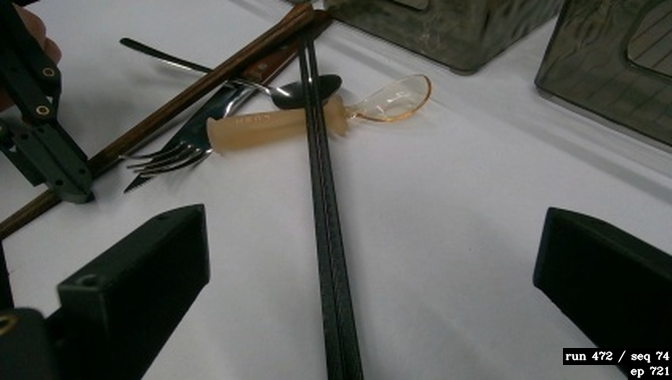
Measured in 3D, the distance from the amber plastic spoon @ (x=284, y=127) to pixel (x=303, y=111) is 1.5 cm.
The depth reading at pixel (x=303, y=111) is 19.9 cm.
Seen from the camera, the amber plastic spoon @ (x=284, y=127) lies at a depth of 19.6 cm.
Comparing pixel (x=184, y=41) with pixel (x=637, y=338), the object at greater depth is pixel (x=184, y=41).
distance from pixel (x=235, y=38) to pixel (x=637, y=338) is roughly 31.4 cm
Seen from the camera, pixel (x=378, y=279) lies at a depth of 14.2 cm.
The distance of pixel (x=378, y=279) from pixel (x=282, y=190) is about 6.9 cm.
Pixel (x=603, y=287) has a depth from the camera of 7.2 cm.
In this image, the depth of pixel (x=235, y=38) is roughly 29.5 cm.
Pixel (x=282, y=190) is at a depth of 17.9 cm.
